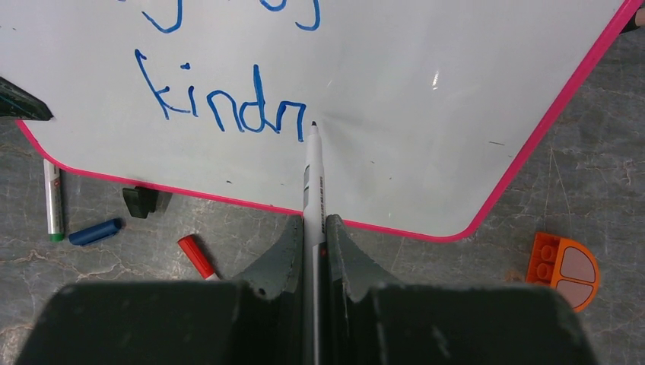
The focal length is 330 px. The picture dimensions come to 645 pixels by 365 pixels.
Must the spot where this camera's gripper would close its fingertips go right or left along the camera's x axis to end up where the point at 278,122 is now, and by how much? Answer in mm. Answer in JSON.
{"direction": "left", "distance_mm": 26}

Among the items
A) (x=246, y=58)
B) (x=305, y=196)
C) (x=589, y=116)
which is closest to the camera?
(x=305, y=196)

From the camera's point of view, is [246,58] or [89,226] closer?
[246,58]

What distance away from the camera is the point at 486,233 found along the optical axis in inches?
11.59

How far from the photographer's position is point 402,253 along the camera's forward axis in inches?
11.59

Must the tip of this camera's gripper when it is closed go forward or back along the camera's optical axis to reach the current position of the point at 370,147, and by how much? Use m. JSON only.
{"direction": "forward", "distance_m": 0.057}

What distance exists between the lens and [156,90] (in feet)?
0.66

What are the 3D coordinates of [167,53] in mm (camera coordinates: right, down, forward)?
(-86, -73, 182)

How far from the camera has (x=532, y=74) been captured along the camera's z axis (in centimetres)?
15.8

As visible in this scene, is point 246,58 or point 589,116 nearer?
point 246,58

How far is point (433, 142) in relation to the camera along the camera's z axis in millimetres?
195

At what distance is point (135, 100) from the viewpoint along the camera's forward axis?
210mm

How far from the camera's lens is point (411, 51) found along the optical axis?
0.16 meters

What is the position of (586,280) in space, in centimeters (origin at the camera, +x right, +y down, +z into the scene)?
(21.5, 7.9, 26.3)

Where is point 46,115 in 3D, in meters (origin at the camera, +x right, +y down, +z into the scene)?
(-0.193, -0.048, 0.229)

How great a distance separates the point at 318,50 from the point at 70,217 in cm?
27.7

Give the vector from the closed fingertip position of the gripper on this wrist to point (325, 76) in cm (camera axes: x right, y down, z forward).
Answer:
(0.4, -7.5, 2.7)

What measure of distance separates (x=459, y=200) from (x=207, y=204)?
209 millimetres

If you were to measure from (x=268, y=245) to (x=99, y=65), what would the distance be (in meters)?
0.18

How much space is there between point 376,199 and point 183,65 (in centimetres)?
15.1

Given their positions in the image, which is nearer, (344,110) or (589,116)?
(344,110)

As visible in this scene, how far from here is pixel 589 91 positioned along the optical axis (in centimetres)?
29.2

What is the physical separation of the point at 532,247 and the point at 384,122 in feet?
0.68

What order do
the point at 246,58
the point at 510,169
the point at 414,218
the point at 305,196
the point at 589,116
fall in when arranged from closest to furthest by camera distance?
the point at 305,196
the point at 246,58
the point at 510,169
the point at 414,218
the point at 589,116

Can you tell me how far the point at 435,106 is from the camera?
7.04 inches

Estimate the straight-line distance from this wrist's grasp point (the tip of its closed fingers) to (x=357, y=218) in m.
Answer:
0.11

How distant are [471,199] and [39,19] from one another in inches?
11.01
